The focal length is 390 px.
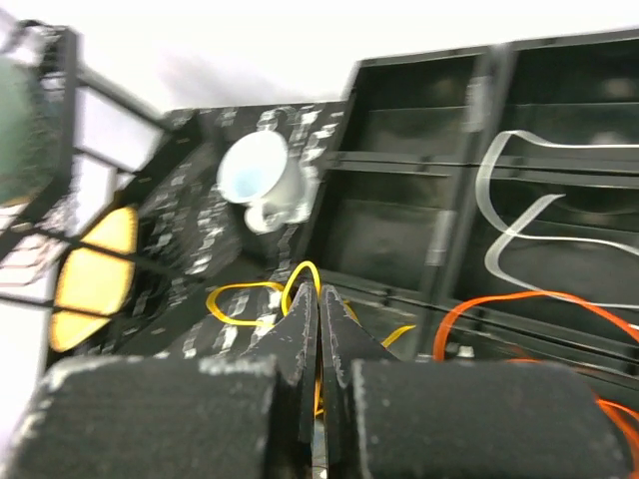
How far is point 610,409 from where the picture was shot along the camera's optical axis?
3.1 centimetres

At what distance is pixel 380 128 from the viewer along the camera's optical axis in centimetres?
47.0

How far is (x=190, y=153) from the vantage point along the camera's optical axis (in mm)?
614

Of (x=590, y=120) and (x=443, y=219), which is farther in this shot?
(x=590, y=120)

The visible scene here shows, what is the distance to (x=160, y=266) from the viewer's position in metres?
0.391

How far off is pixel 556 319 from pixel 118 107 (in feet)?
1.852

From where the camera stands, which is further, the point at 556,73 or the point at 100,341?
the point at 100,341

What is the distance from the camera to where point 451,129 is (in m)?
0.422

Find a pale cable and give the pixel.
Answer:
(529, 137)

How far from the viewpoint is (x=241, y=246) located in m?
0.412

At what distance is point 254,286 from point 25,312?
1.502 feet

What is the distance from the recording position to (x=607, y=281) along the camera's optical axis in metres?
0.309

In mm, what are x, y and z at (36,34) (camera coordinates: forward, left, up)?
(426, 316, 230)

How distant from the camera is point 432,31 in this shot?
1.176 ft

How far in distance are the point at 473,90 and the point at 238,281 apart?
0.993 feet

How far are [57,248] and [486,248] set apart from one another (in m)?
0.704

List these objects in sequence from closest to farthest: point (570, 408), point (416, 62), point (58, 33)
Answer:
1. point (570, 408)
2. point (416, 62)
3. point (58, 33)

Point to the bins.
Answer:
(399, 150)

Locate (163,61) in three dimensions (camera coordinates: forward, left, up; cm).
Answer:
(56.3, 23.3, 26.5)
